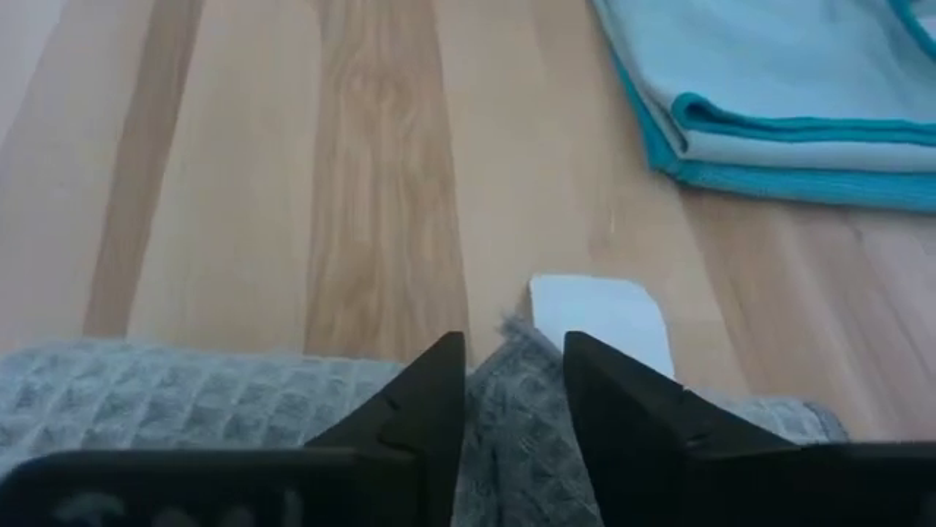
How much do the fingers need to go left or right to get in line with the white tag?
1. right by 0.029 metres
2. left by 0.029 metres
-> 1
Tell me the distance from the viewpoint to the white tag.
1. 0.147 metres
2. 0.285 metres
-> 1
